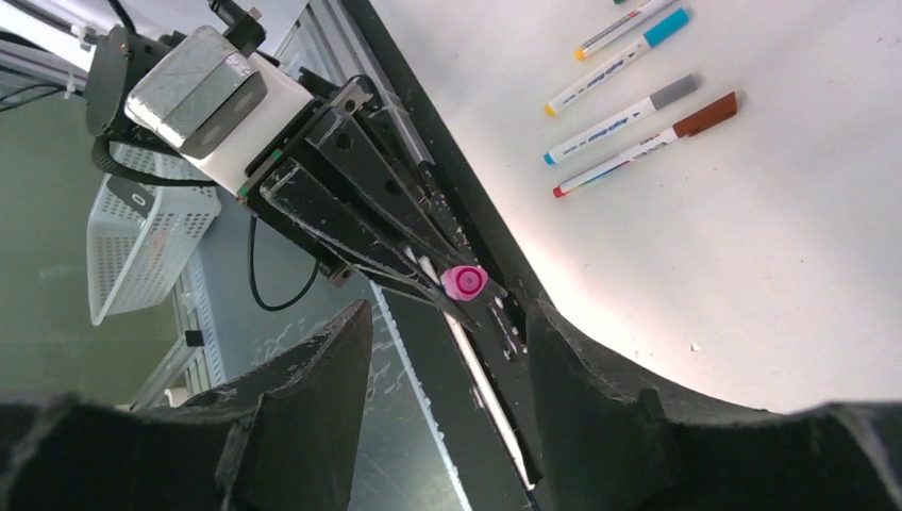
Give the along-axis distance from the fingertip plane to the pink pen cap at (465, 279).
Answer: 4.8 cm forward.
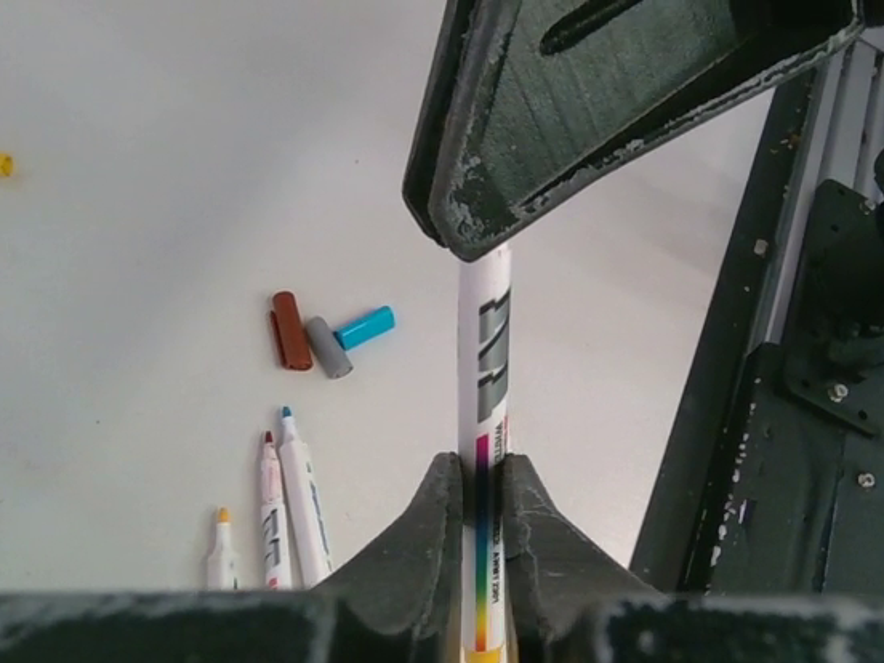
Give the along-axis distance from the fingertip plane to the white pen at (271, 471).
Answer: 8.3 cm forward.
